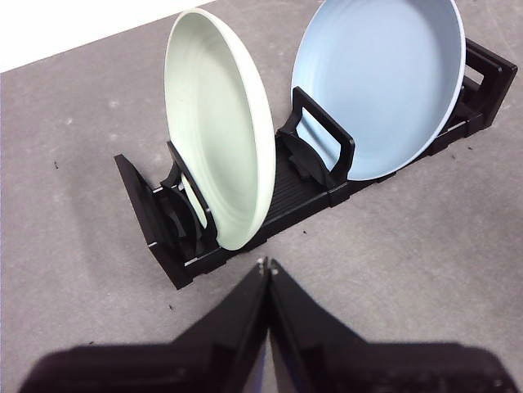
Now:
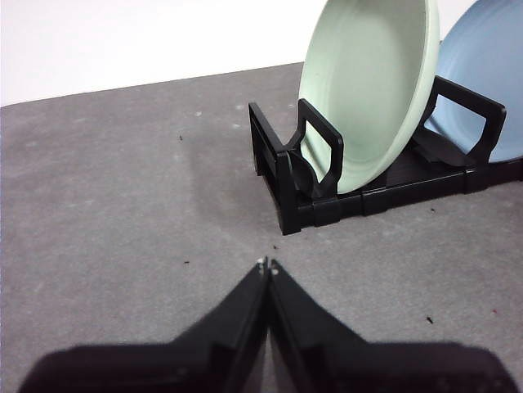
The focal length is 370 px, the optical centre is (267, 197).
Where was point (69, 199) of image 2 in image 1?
out of view
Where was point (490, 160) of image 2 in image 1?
[349, 178]
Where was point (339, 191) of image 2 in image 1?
[221, 243]
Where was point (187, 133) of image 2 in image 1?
[62, 157]
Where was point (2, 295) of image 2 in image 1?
out of view
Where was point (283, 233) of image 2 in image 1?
[177, 288]
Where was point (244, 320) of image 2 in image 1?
on the gripper
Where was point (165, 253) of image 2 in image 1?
[69, 335]
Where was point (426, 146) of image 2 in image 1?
[298, 158]
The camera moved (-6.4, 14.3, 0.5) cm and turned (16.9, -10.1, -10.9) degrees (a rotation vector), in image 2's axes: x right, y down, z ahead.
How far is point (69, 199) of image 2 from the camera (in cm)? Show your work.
Same point in image 1: out of view, so can't triangulate
Depth ≈ 39.5 cm
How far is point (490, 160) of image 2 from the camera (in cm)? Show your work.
Same point in image 1: (349, 178)
Lens distortion: small
With the camera's turn undone = (349, 178) rotated by (-16.9, 10.1, 10.9) degrees = (417, 315)
Disparity in y = 315 - 160 = 155 px
Pixels from centre = 315 - 197 = 118 px
Depth = (focal length × move down - pixels from centre × move ahead) / disparity = (370 × 14.3 - 118 × 0.5) / 155 = (5291 - 59) / 155 = 5232 / 155 = 33.8 cm
